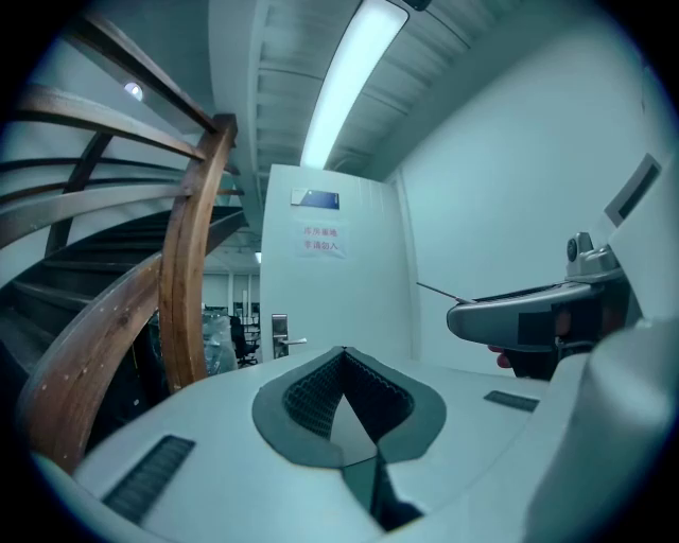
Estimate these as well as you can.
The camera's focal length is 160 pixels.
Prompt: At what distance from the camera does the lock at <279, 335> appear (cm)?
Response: 69.8

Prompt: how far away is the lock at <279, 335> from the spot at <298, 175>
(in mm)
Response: 884

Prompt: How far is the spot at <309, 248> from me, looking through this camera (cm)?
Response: 81.1

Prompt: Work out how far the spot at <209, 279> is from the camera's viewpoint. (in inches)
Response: 145.8

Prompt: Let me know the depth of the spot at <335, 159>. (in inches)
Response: 54.8

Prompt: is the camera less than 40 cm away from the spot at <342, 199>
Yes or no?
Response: no

